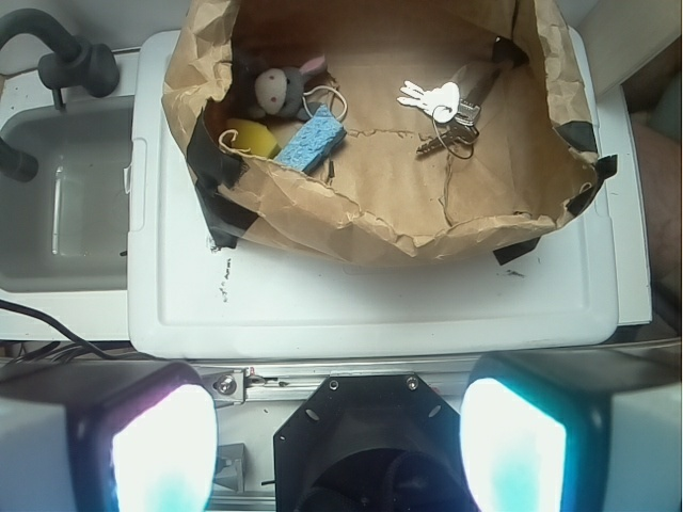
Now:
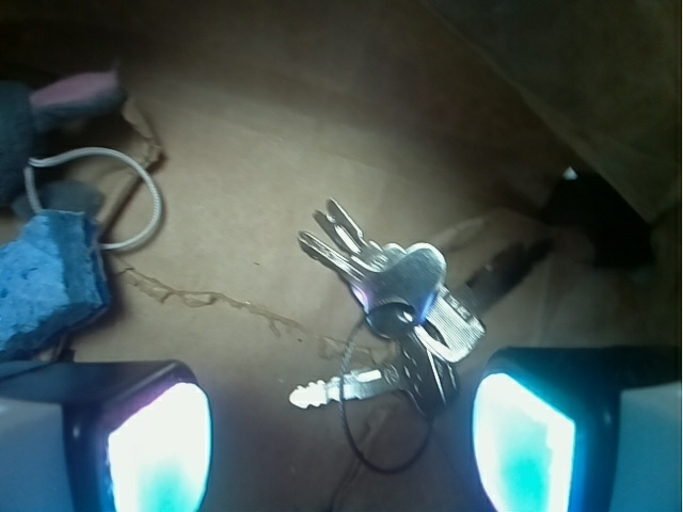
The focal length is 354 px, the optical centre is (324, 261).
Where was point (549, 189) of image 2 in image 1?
[491, 48]
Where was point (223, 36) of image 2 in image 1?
[348, 33]
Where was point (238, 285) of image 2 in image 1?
[381, 123]
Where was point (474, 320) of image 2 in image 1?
[476, 106]
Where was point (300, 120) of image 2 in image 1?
[384, 55]
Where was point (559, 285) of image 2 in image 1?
[506, 83]
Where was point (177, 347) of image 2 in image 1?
[367, 151]
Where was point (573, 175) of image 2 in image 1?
[499, 39]
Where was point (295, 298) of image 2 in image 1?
[404, 122]
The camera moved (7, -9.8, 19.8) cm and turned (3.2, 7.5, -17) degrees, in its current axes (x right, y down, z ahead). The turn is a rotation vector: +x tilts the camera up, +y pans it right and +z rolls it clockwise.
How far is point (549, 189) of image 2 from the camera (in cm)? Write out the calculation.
Same point in image 1: (491, 48)
Lens distortion: too large to triangulate
Depth by eye ≈ 12.3 cm
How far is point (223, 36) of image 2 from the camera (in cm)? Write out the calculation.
Same point in image 1: (348, 33)
Lens distortion: too large to triangulate
Depth by eye ≈ 11.5 cm
